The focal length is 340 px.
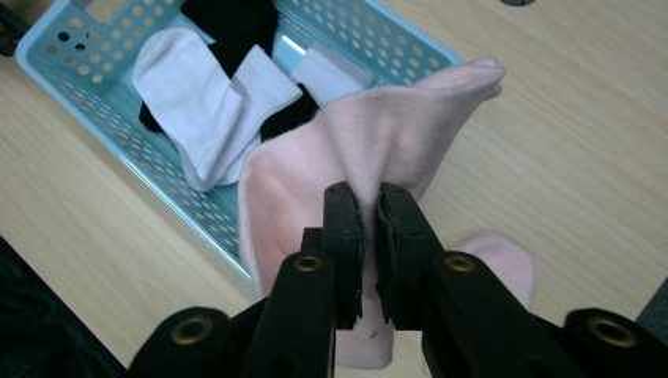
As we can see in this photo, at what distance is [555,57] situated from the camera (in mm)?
317

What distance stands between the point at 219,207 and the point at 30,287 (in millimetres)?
225

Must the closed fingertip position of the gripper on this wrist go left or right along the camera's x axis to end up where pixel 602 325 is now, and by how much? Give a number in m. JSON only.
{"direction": "right", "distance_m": 0.036}

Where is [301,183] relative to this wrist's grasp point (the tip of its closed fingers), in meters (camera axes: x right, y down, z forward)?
(-0.021, -0.009, 0.018)

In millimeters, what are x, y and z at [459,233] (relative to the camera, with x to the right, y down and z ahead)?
(111, 40, 301)

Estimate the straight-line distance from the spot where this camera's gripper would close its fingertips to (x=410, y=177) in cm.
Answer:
3.1

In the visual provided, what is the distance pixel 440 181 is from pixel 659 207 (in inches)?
7.23

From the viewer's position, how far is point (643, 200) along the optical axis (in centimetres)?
29.2

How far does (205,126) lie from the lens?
0.309m

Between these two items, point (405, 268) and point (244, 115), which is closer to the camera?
point (405, 268)

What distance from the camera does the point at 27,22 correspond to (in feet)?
1.222

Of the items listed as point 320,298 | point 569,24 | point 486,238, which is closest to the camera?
point 320,298

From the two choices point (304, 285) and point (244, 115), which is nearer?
point (304, 285)

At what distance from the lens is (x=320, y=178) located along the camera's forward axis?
127 mm

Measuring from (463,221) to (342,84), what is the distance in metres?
0.168

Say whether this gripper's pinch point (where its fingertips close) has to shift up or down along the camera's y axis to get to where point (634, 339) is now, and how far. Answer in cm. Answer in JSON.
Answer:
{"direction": "down", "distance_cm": 1.7}

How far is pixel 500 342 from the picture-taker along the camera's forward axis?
50 mm

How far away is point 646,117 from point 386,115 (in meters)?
0.330

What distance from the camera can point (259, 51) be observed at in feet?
1.055

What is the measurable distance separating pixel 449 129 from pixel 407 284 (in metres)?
0.065

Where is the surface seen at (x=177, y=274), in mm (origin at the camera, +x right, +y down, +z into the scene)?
(-146, 80, 318)

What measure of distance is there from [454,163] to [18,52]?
14.79 inches

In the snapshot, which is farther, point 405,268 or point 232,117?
point 232,117

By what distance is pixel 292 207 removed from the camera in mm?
137

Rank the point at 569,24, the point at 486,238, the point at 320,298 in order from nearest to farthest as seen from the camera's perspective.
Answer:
the point at 320,298
the point at 486,238
the point at 569,24

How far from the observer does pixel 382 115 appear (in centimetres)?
10.5

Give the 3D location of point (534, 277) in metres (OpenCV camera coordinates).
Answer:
(0.171, 0.076, 0.288)
